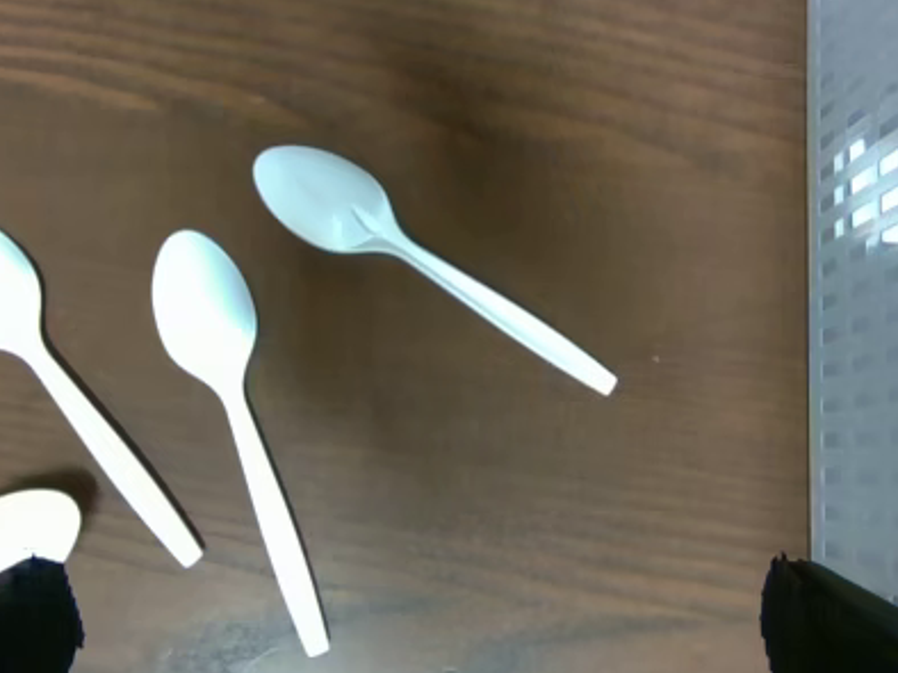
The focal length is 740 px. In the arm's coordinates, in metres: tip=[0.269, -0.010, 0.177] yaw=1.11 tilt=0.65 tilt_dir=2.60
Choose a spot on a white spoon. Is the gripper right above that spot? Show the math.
White spoon: at (206, 315)
Spot straight below the gripper: (373, 523)
Offset right in the image: about -0.066 m
Offset up in the image: about 0.077 m
Image right, in the arm's axes = (cos(yaw), sin(yaw)) = (cos(1.11), sin(1.11)) = (0.445, 0.896)
Image up, in the arm's axes = (-sin(yaw), cos(yaw)) = (-0.896, 0.445)
Move = offset right * image right + offset up * image up = -0.066 * (0.445, 0.896) + 0.077 * (-0.896, 0.445) = (-0.098, -0.025) m
Target = tip + move = (0.269, -0.010) + (-0.098, -0.025) = (0.171, -0.035) m
Distance to move = sqrt((-0.098)^2 + (-0.025)^2) = 0.101 m
Lined up (within 0.02 m)? 0.101 >= 0.02, so no
